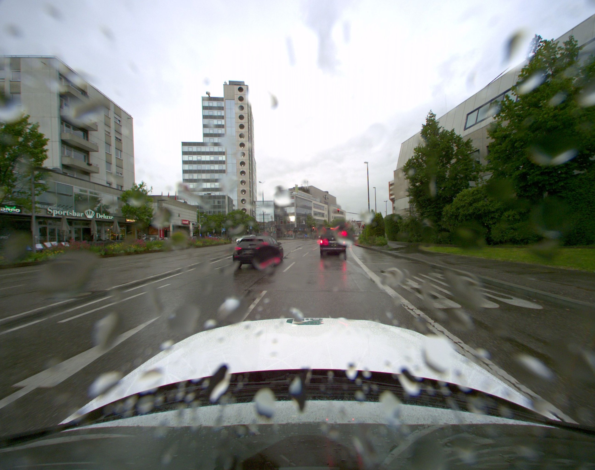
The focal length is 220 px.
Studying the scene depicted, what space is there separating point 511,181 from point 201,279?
18864mm

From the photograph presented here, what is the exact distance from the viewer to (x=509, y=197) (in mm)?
15970

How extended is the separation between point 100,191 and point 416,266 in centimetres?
3605

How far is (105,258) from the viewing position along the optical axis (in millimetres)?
15150

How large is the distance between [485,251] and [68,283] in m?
18.3

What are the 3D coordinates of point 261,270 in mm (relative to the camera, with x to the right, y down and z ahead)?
(-1670, 1516, 9262)

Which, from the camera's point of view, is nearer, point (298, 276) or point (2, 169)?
point (298, 276)

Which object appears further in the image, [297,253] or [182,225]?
[182,225]

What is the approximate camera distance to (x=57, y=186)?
22749 millimetres

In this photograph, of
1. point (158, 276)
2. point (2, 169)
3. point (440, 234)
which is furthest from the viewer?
point (440, 234)

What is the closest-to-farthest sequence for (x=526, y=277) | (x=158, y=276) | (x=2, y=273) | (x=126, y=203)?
(x=526, y=277) → (x=158, y=276) → (x=2, y=273) → (x=126, y=203)

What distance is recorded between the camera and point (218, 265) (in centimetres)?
1075

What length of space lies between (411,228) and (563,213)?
14875mm

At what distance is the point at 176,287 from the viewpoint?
6455mm

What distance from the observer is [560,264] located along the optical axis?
8.20 m

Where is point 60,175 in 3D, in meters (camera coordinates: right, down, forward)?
(-25.03, -5.97, 23.07)

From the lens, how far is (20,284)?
7125 mm

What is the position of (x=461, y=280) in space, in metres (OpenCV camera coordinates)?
(5.13, 1.47, 7.13)

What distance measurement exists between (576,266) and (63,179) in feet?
126

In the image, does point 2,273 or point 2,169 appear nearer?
point 2,273

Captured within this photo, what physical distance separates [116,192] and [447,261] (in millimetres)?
38984

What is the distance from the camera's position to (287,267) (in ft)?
33.3

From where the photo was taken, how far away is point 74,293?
5989 mm
